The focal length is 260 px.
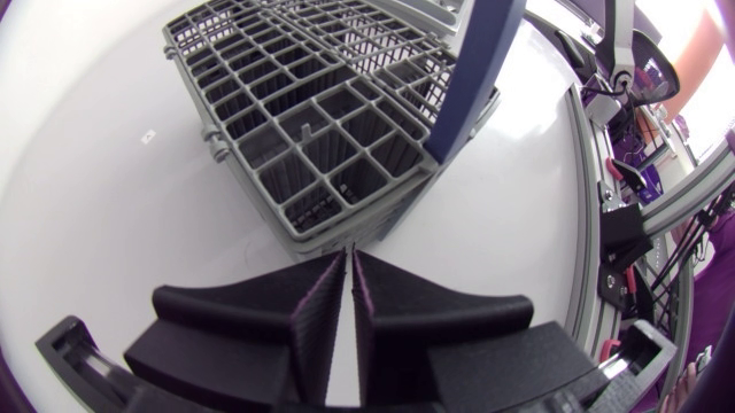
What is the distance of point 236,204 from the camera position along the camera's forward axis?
20.5 cm

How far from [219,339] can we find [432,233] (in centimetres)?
20.1

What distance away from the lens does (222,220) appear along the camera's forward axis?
19.7cm

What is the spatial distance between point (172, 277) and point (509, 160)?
1.198ft

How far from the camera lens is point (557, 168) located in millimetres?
283

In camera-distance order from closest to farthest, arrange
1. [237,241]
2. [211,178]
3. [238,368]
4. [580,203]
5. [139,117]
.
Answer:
1. [238,368]
2. [237,241]
3. [211,178]
4. [139,117]
5. [580,203]

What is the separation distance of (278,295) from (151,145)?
10.90 inches

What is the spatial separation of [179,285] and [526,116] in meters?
0.466

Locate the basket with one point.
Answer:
[311, 127]

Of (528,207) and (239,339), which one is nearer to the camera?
(239,339)

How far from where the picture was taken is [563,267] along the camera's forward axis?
214 millimetres

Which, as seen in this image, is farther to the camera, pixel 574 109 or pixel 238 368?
pixel 574 109

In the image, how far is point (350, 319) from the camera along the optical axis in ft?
0.576

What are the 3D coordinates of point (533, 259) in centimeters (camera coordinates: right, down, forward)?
(18.1, 7.5, 21.5)

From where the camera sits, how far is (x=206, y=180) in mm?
211

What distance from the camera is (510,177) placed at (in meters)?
0.259

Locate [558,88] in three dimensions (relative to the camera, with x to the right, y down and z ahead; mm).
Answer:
(426, -208, 399)

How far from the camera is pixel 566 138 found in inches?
12.62
